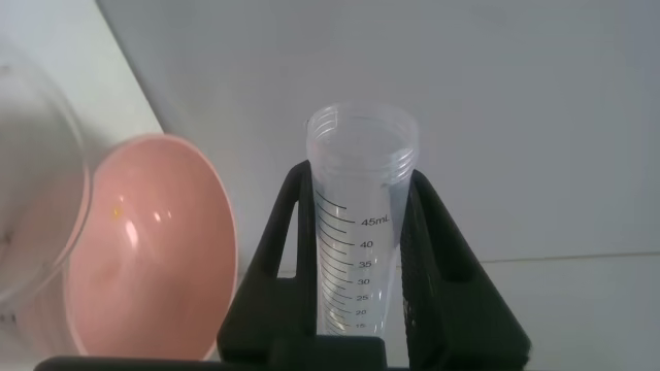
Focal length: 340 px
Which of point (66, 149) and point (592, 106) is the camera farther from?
That's point (592, 106).
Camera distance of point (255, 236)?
The camera is 0.384 meters from point (255, 236).
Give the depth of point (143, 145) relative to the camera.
I'd estimate 0.182 meters.
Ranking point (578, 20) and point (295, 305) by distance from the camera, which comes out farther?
Point (578, 20) is the more distant one.
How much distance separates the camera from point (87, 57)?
I'd estimate 0.233 meters.
